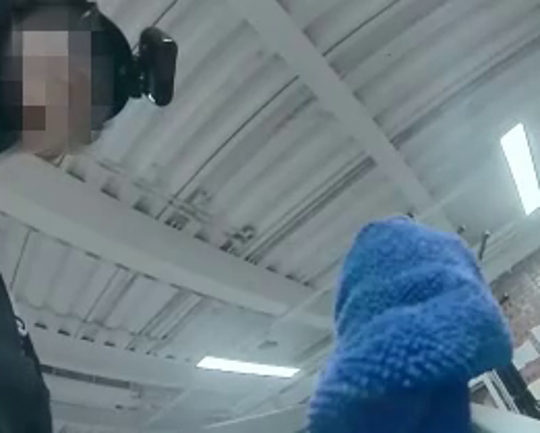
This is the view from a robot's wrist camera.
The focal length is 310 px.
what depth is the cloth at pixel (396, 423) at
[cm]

6.0 centimeters

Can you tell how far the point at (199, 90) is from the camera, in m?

1.844 meters

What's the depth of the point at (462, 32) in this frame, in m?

1.600 meters

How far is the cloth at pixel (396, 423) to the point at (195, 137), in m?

2.111 meters

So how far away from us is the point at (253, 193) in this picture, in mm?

2371 millimeters

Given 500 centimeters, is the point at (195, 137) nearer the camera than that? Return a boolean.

true

